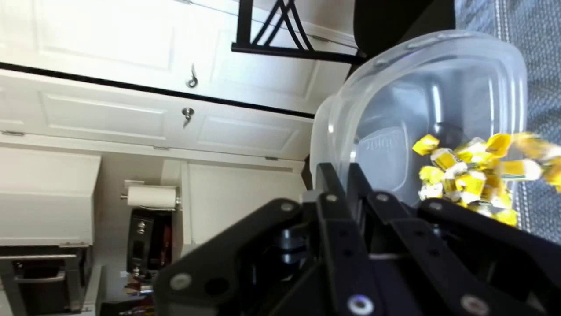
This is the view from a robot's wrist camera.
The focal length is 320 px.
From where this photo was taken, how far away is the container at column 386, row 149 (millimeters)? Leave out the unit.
204
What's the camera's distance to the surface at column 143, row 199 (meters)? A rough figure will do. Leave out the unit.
1.79
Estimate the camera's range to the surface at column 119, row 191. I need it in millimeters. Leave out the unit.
1872
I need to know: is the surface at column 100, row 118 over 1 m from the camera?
yes
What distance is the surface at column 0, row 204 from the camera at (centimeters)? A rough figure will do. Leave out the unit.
135
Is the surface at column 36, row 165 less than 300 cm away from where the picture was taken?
yes
